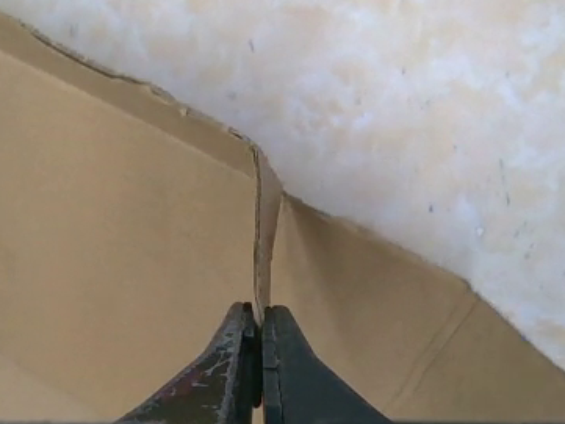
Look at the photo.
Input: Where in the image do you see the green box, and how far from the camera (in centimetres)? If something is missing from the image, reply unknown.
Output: unknown
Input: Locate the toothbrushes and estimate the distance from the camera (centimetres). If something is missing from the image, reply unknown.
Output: unknown
